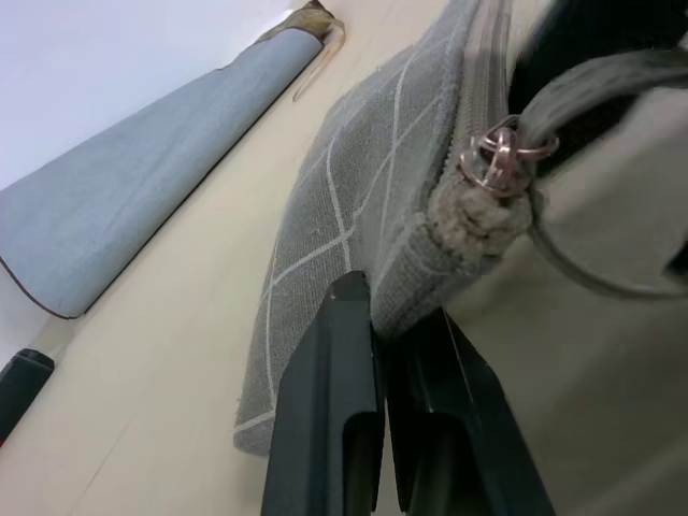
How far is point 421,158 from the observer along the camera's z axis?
76 millimetres

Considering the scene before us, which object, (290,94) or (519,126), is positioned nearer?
(519,126)

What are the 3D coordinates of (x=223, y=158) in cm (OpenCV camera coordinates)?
(-21.2, -17.7, 74.0)

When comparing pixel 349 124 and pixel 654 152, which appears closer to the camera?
pixel 654 152

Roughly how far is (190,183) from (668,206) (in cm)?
67.7

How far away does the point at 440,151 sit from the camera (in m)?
0.073

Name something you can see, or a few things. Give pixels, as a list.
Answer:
- metal zip ring (498, 157)

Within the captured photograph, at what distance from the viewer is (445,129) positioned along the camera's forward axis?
75 mm

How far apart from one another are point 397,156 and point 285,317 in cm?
5.6

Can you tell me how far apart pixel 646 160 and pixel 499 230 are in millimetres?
55

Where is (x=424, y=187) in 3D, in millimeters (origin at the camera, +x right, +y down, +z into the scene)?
(13, -12, 68)

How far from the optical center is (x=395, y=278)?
0.212 feet

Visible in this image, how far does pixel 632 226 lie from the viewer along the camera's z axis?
0.099m

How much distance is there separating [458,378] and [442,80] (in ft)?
0.189

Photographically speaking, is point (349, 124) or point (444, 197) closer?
point (444, 197)

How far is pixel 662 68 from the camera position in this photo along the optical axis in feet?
0.271

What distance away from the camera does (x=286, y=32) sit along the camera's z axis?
78.8 centimetres

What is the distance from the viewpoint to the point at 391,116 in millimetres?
109
